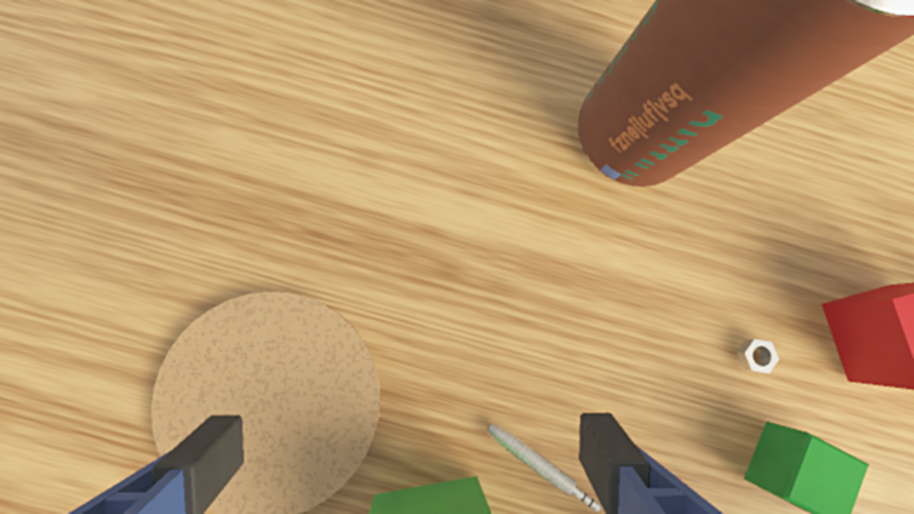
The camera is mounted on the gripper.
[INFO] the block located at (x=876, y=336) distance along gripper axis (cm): 7.2
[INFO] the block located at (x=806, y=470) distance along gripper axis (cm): 5.4
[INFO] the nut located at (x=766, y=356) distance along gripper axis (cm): 8.6
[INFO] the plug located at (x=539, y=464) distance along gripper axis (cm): 6.7
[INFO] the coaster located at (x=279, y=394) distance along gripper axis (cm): 7.0
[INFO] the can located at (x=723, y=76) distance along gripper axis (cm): 1.3
